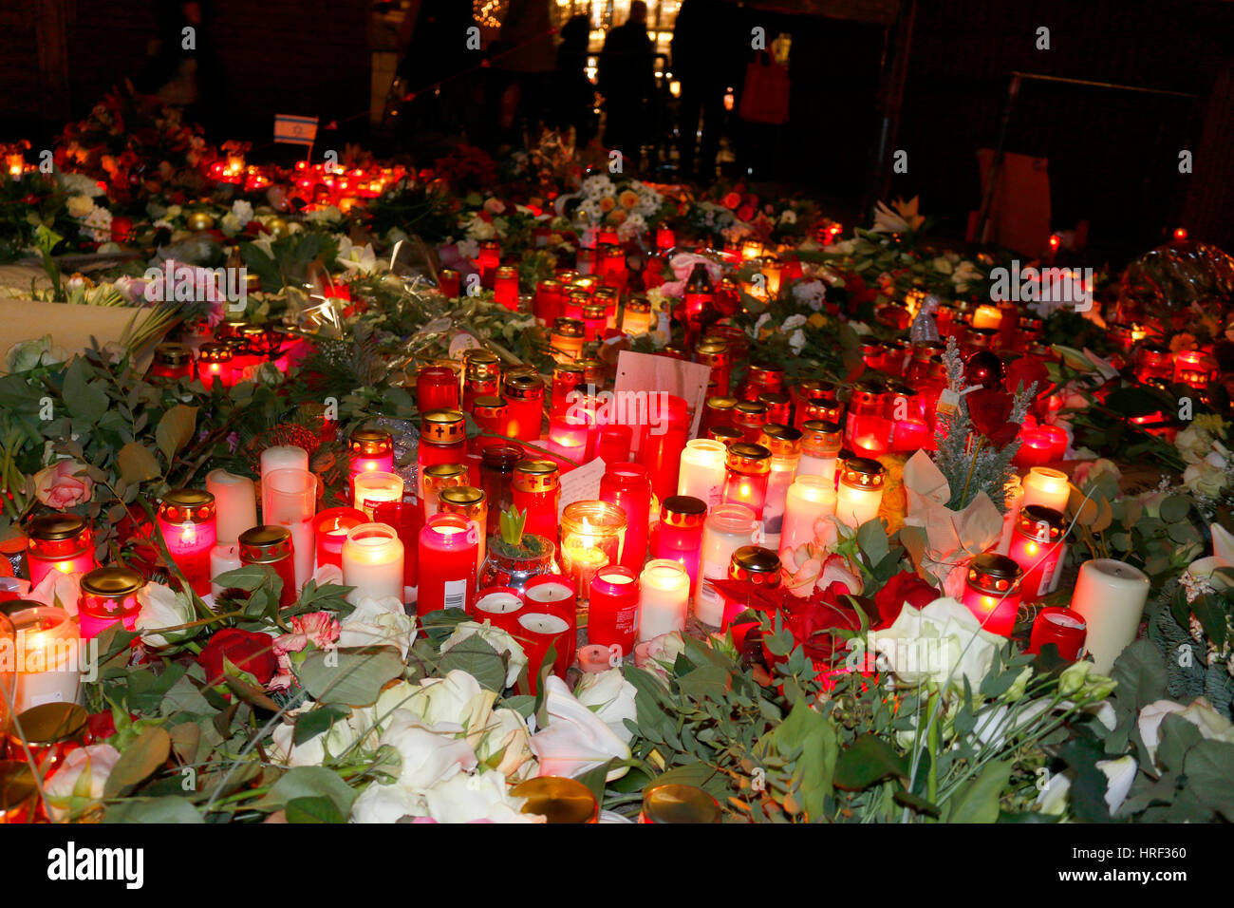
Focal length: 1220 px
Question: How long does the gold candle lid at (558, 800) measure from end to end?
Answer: Around 6.4 cm, longest side.

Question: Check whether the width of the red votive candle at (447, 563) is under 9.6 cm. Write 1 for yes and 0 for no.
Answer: 1

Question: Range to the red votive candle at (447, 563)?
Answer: The depth is 119.9 cm.

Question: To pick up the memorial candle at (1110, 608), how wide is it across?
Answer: I'd say 7.2 cm.

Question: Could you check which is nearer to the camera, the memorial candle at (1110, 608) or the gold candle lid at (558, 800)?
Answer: I'd say the gold candle lid.

